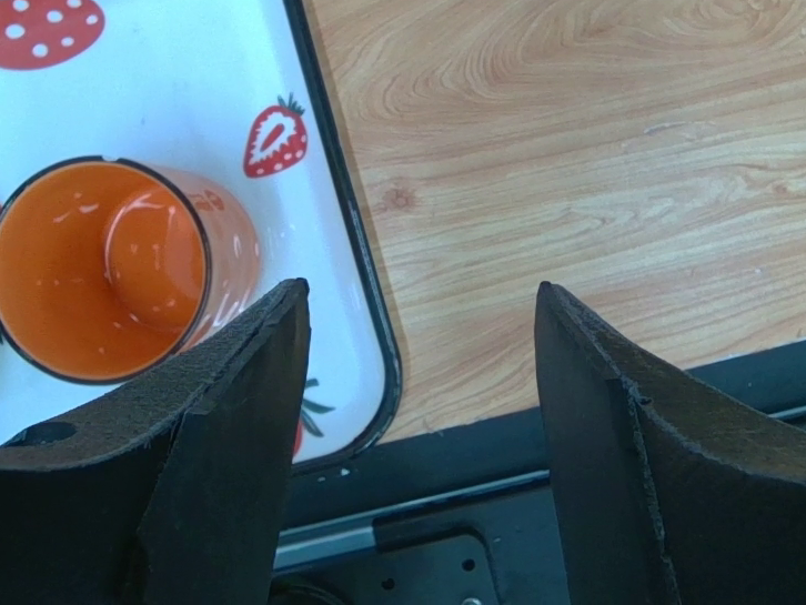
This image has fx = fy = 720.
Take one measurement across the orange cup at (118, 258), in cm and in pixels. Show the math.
Real size ≈ 9.1 cm
Edges: (59, 377), (164, 168)
Apparent size = √((164 − 59)² + (377 − 168)²) = 234 px
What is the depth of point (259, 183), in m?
0.36
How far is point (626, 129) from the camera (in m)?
0.35
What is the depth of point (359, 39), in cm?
35.7
